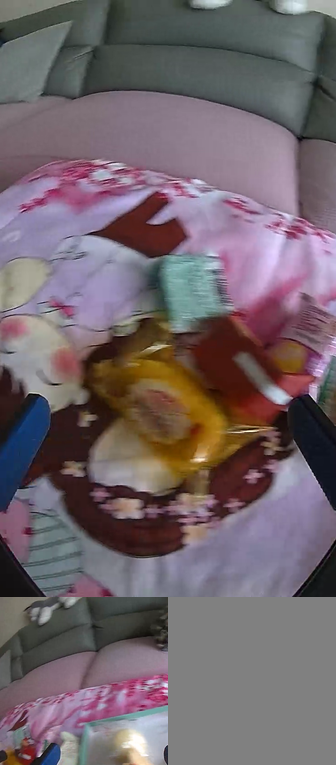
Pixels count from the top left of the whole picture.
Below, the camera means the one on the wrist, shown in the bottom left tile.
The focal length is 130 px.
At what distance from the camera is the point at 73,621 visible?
98.5cm

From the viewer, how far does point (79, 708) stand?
1.097 ft

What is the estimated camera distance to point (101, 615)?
93.0 cm

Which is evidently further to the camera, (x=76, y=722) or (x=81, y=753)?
(x=76, y=722)

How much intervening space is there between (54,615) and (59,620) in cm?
7.7

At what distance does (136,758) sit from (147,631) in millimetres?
869

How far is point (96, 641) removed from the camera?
95.3cm

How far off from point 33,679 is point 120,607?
2.732ft

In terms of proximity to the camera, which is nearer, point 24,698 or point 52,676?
point 24,698

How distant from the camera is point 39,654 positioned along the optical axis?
1.084 meters

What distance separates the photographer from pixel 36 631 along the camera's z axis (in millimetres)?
1095

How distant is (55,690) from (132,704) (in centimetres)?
35.1

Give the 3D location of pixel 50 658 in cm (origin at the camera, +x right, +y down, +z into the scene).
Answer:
(-29.6, -19.9, 104.3)

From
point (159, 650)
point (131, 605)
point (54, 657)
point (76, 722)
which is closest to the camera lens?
point (76, 722)

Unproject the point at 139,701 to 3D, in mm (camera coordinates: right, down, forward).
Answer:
(129, 45, 268)

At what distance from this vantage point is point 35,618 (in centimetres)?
114.4

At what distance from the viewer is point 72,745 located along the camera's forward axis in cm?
20.2

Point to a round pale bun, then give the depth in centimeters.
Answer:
(129, 739), 15.4 centimeters

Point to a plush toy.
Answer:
[54,603]
